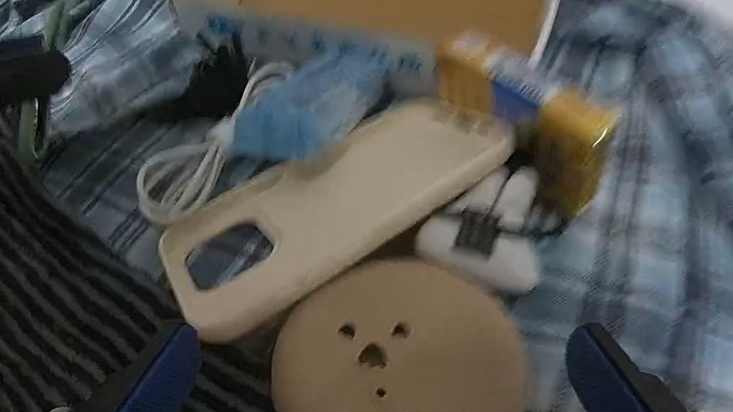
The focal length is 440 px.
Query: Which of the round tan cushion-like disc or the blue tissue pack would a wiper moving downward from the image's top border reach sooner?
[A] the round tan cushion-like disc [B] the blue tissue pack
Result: [B] the blue tissue pack
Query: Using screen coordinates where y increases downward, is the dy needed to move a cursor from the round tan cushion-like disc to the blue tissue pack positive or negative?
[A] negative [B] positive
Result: [A] negative
